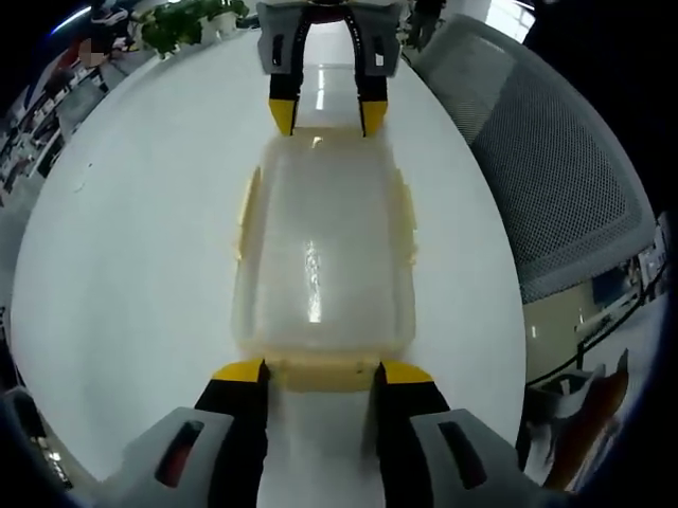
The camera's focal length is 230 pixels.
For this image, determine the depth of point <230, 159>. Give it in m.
approx. 0.176 metres

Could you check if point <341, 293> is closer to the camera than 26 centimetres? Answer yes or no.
yes

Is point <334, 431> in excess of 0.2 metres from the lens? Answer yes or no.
no

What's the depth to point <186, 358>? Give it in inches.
approx. 4.6 inches

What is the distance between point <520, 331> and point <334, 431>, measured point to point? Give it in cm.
approx. 15.7 centimetres

